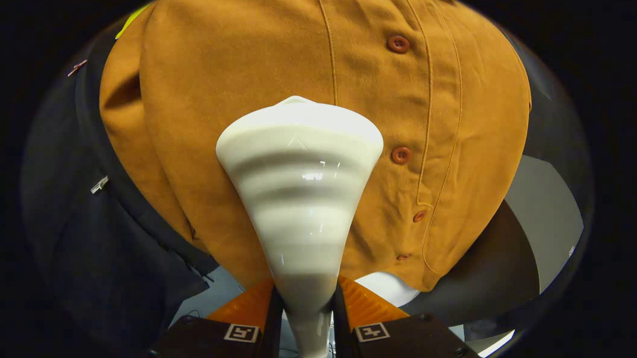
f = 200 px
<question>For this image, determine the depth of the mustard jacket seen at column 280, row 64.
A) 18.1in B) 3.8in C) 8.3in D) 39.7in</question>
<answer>B) 3.8in</answer>
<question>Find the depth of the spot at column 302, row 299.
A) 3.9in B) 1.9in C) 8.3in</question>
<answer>A) 3.9in</answer>
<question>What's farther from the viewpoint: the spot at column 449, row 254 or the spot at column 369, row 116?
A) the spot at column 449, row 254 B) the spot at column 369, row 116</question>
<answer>A) the spot at column 449, row 254</answer>
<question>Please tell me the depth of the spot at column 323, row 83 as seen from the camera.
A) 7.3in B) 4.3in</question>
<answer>B) 4.3in</answer>
